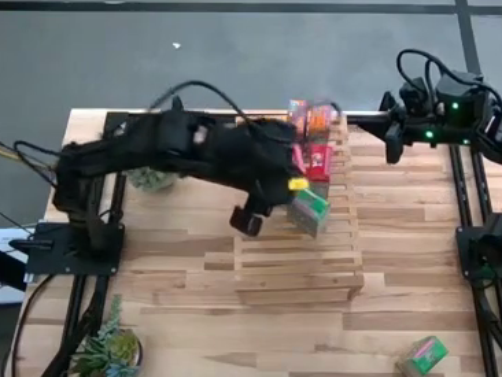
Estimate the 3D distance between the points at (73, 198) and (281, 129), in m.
0.33
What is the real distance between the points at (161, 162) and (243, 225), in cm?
18.3
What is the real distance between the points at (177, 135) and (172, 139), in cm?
0.9
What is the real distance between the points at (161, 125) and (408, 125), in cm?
42.6
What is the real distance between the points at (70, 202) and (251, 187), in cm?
27.8
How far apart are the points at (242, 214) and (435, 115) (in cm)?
36.4
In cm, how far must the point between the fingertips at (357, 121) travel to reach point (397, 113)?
7.5
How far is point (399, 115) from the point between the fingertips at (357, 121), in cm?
7.9
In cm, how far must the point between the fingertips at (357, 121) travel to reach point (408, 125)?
10.3
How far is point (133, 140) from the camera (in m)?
0.57
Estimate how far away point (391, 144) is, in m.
0.71
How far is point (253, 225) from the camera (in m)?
0.66
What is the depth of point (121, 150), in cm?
57.4
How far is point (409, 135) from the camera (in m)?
0.76
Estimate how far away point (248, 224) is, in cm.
66.4
